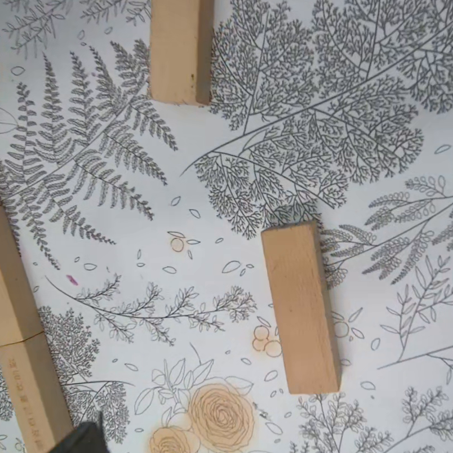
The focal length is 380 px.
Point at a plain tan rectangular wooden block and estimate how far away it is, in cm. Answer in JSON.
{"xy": [290, 244], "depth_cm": 17.6}
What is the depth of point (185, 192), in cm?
20.2
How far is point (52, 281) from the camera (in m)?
0.229
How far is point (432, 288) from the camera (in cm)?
17.7
